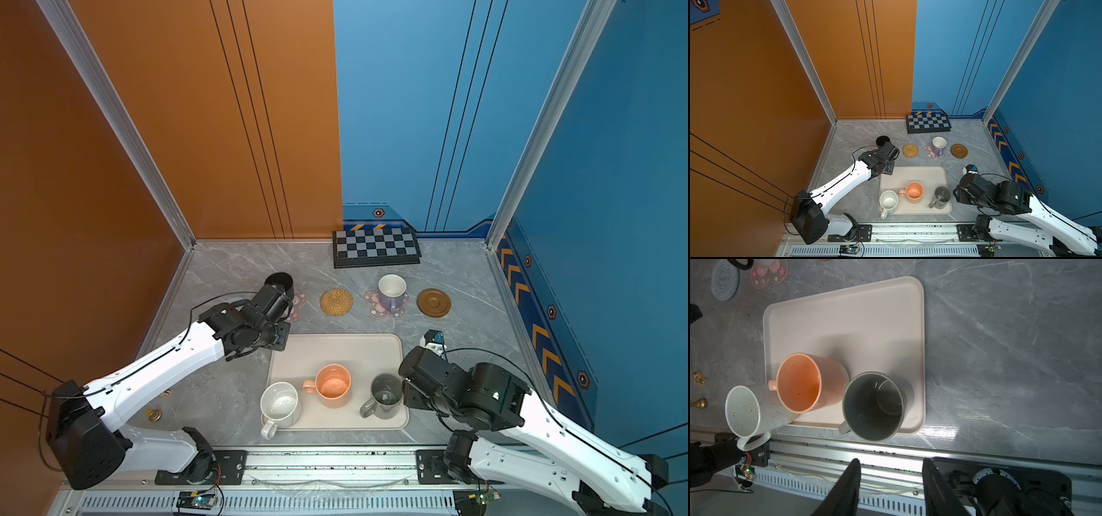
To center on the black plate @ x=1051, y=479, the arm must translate right.
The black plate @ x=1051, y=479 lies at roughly 0.217m from the camera.
